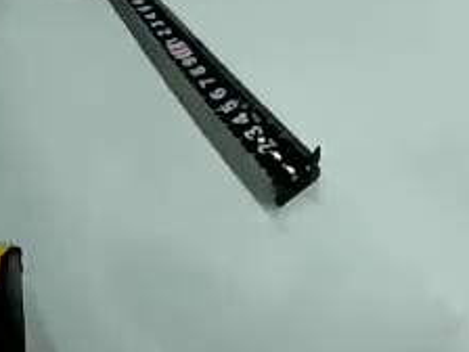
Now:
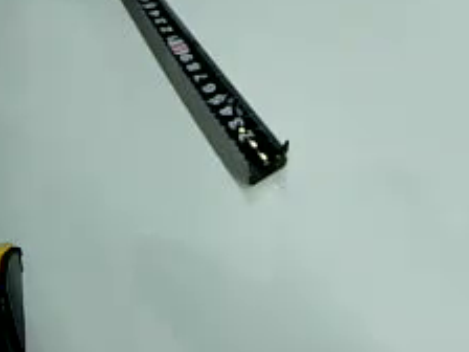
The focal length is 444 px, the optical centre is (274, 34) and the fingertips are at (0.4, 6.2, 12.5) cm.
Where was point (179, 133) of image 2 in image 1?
[188, 147]
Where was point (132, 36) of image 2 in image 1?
[128, 44]
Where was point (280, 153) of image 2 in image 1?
[311, 164]
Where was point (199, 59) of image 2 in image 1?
[205, 62]
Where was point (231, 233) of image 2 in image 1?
[258, 257]
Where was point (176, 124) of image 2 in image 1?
[185, 138]
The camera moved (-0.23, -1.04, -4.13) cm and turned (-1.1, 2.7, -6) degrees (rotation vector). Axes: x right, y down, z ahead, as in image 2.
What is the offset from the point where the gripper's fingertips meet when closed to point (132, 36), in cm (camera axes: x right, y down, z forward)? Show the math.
In image 1: (128, 44)
Lens distortion: small
Without the rotation = (128, 44) rotated by (1.1, -2.7, 6) degrees = (105, 19)
Parallax in x = 105 - 132 = -27 px
Pixels from centre = 105 - 274 = -169 px
Depth = (focal length · move right - pixels from centre · move ahead) / parallax = (444 · (-0.23) - (-169) · (-4.13)) / (-27) = (-102.12 - 697.97) / (-27) = -800.09 / (-27) = 29.6 cm
Right of the camera ≈ -9.8 cm
Down from the camera ≈ 0.1 cm
Offset = (right, down, depth) - fingertips = (-9.8, 0.1, 29.6) - (0.4, 6.2, 12.5) = (-10.2, -6.1, 17.1) cm
Between the fingers? no
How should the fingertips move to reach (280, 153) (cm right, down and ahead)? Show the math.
In image 1: (311, 164)
Lens distortion: small
Without the rotation = (311, 164) rotated by (1.1, -2.7, 6) degrees = (277, 157)
Parallax in y = 157 - 153 = 4 px, too small to triangulate
Depth ≈ 22.9 cm
Right of the camera ≈ 0.3 cm
Down from the camera ≈ 6.3 cm
Offset = (right, down, depth) - fingertips = (0.3, 6.3, 22.9) - (0.4, 6.2, 12.5) = (-0.1, 0.1, 10.4) cm
Between the fingers? no
